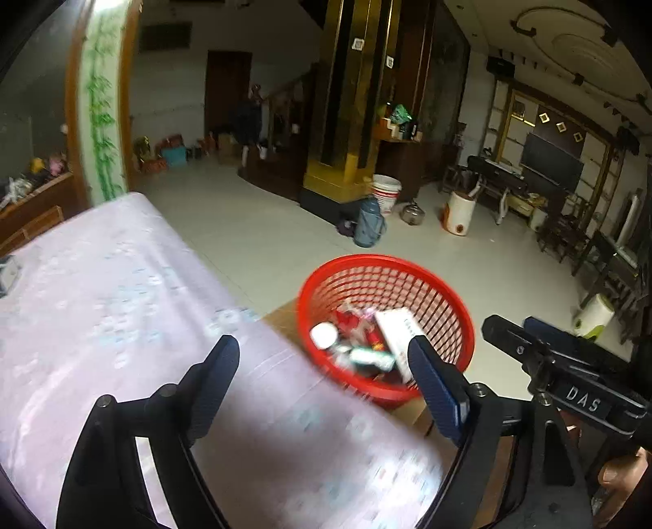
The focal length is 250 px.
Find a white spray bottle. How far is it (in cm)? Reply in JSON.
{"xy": [324, 335], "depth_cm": 27.6}
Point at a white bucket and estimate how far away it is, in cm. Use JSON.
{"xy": [386, 191], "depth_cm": 212.5}
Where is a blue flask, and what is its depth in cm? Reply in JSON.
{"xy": [368, 224], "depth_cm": 168.7}
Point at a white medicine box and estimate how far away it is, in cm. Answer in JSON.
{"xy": [397, 329], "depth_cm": 30.6}
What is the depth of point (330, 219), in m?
2.06
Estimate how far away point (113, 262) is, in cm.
30.3
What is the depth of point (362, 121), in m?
1.60
